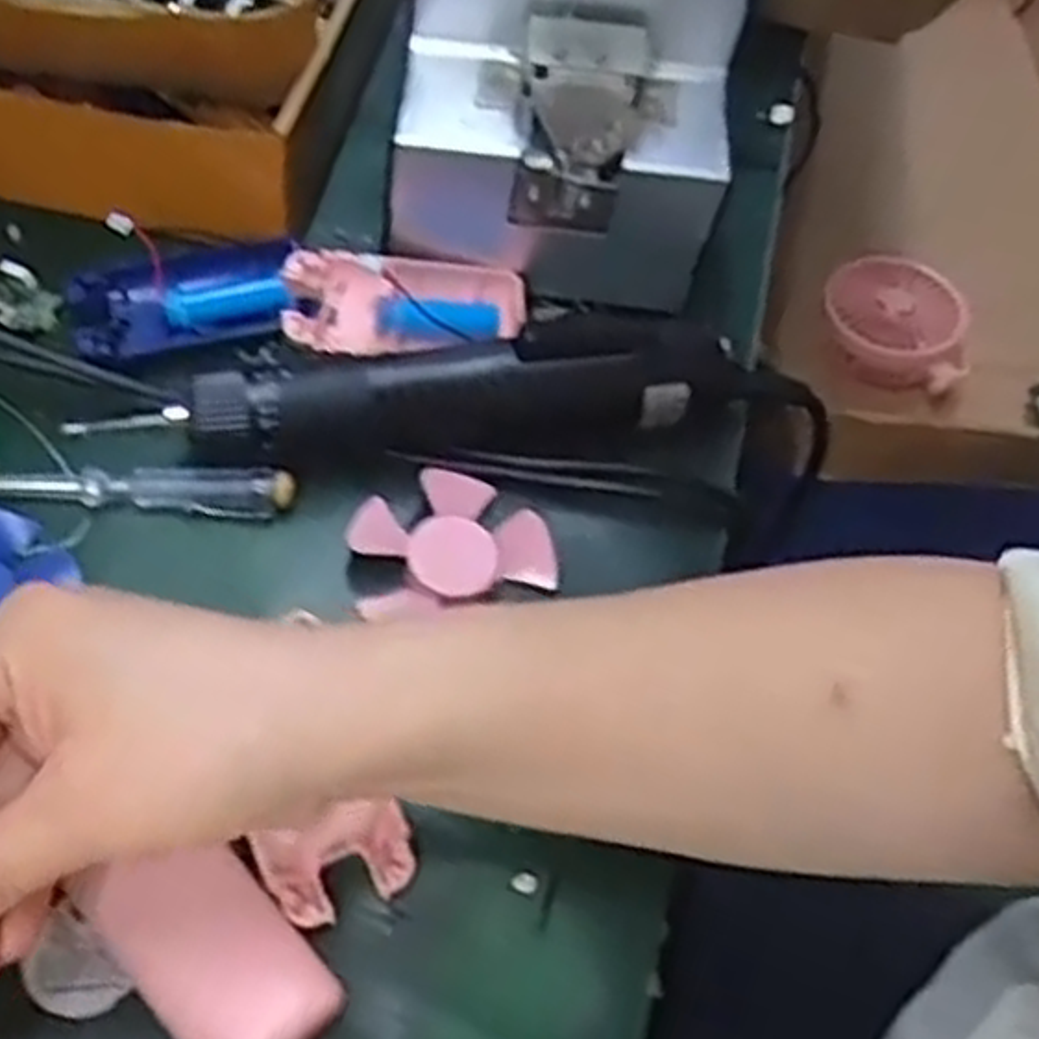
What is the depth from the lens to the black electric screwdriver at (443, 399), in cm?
47.5
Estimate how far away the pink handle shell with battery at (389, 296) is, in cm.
50.1
